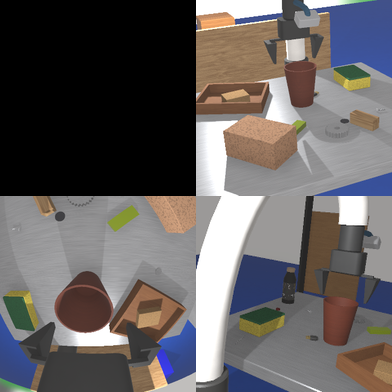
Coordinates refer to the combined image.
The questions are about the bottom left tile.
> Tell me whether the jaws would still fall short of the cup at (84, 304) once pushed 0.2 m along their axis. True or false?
false
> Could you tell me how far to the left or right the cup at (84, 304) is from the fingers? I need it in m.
left 0.017
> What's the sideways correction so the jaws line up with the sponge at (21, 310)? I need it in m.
left 0.186
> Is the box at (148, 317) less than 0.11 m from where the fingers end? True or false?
false
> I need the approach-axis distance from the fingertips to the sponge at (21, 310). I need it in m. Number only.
0.081
